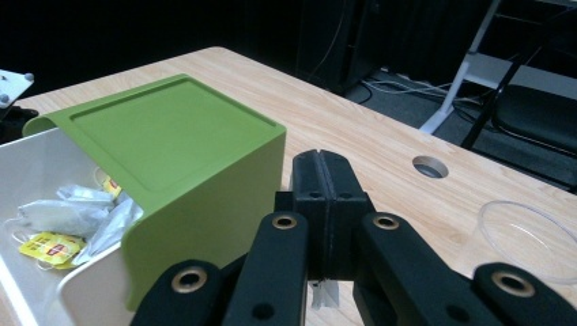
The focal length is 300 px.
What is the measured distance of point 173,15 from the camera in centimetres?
116.9

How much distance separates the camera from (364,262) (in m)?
0.07

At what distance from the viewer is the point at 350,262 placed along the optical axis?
8.3cm

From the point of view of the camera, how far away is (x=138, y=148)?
0.20 meters

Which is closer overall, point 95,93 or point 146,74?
point 95,93

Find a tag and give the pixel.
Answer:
(324, 294)

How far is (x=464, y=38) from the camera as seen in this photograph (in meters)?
1.78

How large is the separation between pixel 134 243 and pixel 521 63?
107.4cm

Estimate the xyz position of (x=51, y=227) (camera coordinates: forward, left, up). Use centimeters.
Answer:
(24.2, 19.5, -5.4)

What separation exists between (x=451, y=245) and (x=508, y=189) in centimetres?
15.2

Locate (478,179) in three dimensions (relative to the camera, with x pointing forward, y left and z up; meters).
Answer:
(0.405, -0.262, -0.024)

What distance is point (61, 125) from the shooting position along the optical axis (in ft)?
0.69

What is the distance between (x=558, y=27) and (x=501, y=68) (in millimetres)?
809

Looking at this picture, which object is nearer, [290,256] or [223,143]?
[290,256]

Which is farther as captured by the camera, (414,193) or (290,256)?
(414,193)

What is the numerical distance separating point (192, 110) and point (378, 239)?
21.8cm

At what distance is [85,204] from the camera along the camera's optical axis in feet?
0.78

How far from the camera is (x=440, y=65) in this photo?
6.321ft
